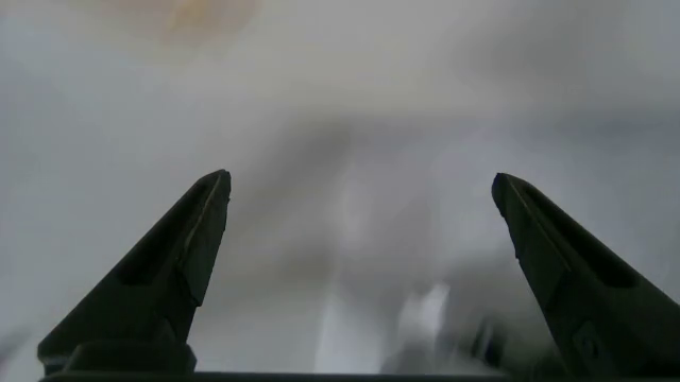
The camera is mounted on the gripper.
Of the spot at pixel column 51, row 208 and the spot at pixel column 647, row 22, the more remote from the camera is the spot at pixel column 51, row 208.
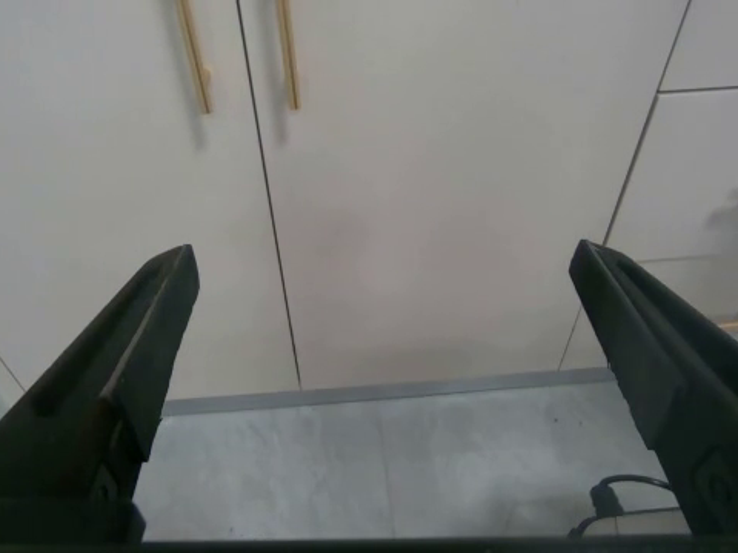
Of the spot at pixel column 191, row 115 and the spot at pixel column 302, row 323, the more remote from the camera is the spot at pixel column 302, row 323.
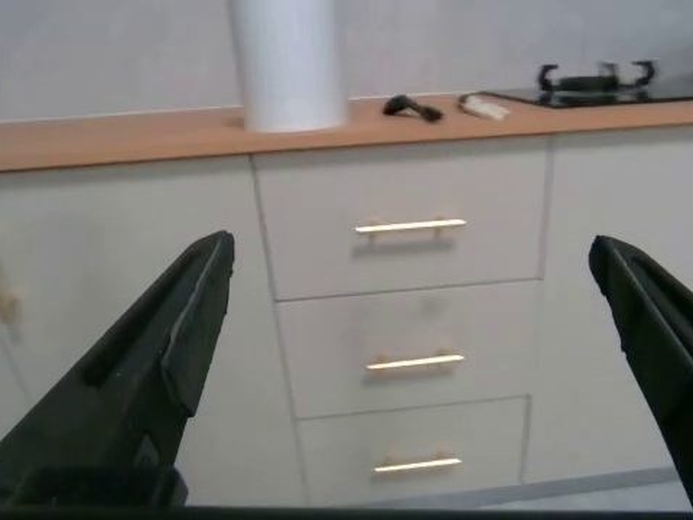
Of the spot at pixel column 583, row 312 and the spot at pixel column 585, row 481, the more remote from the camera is the spot at pixel column 585, row 481.
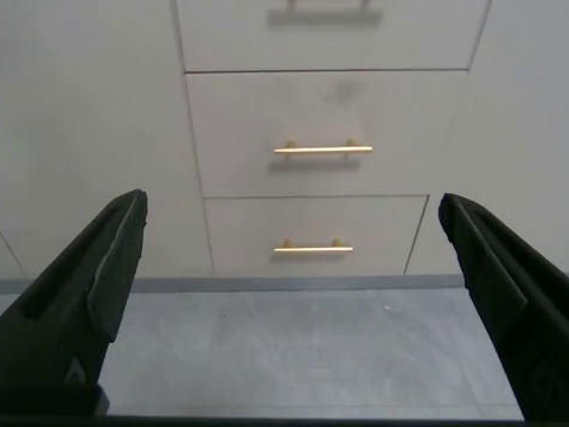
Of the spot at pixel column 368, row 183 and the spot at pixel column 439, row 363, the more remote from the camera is the spot at pixel column 439, row 363.
